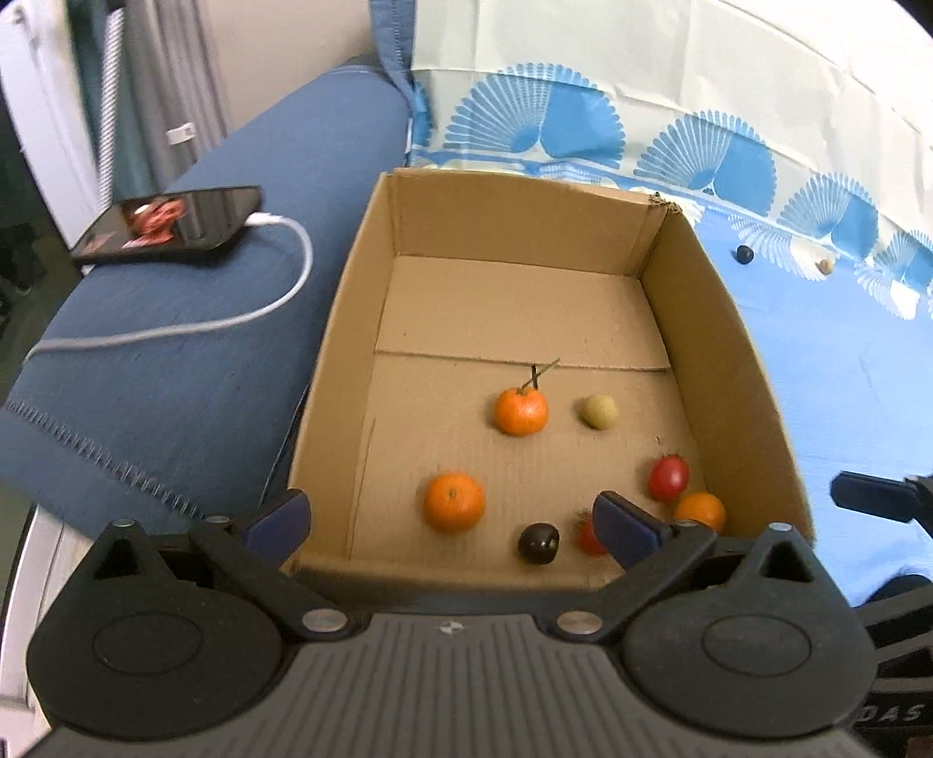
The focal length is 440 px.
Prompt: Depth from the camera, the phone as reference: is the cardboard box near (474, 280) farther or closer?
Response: Farther.

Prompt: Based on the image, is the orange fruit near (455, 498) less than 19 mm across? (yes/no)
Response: No.

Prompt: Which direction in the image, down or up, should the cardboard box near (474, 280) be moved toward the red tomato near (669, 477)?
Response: Down.

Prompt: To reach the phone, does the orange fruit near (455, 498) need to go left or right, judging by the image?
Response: Left.

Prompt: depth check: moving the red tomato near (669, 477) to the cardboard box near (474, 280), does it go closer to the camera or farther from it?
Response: Farther.

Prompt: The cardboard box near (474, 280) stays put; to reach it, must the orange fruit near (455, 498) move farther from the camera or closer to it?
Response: Farther.

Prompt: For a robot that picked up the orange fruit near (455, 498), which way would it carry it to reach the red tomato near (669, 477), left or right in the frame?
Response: Right.

